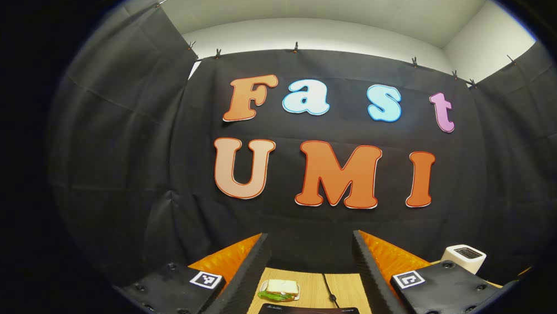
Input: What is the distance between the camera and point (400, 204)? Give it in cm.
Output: 59.7 centimeters
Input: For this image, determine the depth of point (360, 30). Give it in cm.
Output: 174.6 centimeters
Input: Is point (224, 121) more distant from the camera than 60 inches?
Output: no
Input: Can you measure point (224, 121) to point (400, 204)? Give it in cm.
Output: 97.7 centimeters
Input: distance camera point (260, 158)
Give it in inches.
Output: 31.7 inches
